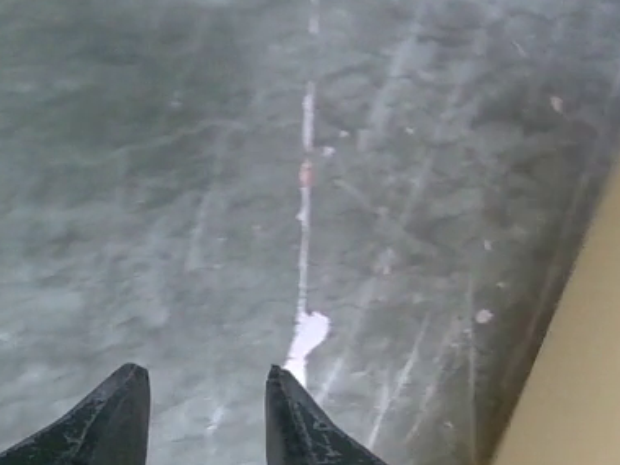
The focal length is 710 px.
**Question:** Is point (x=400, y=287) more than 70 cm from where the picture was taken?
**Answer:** no

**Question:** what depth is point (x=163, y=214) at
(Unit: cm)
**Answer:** about 23.2 cm

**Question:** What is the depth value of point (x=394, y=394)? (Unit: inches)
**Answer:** about 10.8 in

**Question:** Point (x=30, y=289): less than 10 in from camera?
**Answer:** yes

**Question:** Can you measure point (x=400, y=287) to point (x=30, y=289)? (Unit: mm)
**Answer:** about 138 mm

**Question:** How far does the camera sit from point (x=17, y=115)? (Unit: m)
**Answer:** about 0.210 m

